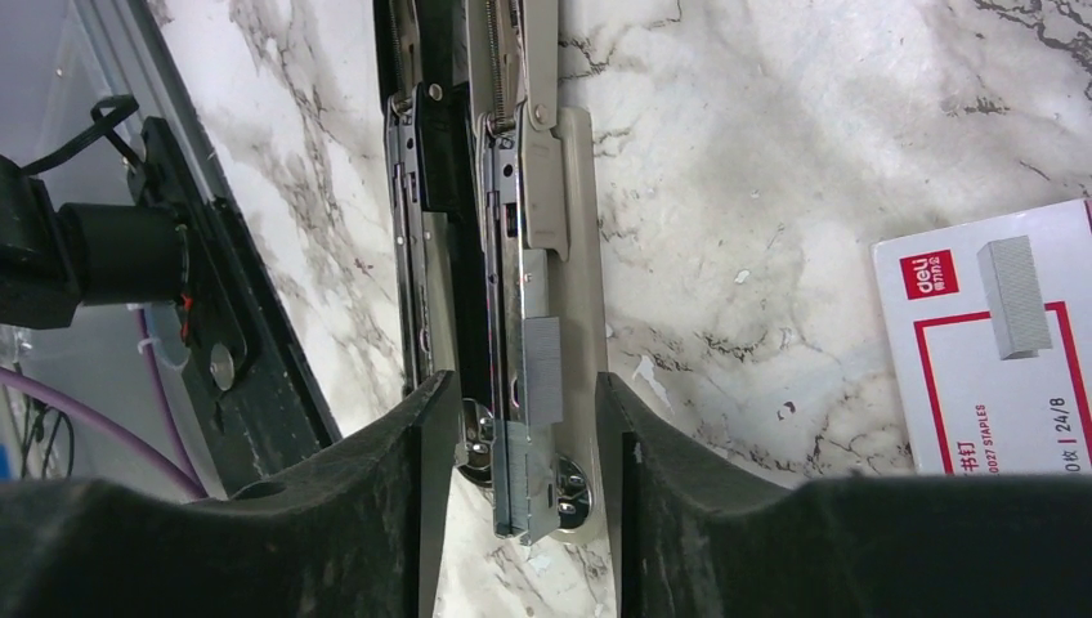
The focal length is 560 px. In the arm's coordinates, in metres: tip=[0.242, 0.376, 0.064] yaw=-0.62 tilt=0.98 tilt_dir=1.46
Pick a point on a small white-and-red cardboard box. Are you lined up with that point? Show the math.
Small white-and-red cardboard box: at (988, 280)
Where the gripper would land if it went straight down: (621, 359)
Offset right in the image ≈ 0.098 m
Offset up in the image ≈ 0.027 m
Image right, in the arm's axes = (cos(yaw), sin(yaw)) = (cos(-0.62), sin(-0.62)) = (0.814, -0.581)
Image up, in the arm's axes = (-sin(yaw), cos(yaw)) = (0.581, 0.814)
Move = offset right * image right + offset up * image up = 0.098 * (0.814, -0.581) + 0.027 * (0.581, 0.814) = (0.095, -0.035) m
Goal = tip + move = (0.242, 0.376) + (0.095, -0.035) = (0.337, 0.341) m
Length of the move = sqrt(0.095^2 + (-0.035)^2) = 0.101 m
Lined up (within 0.02 m)? 0.101 >= 0.02, so no
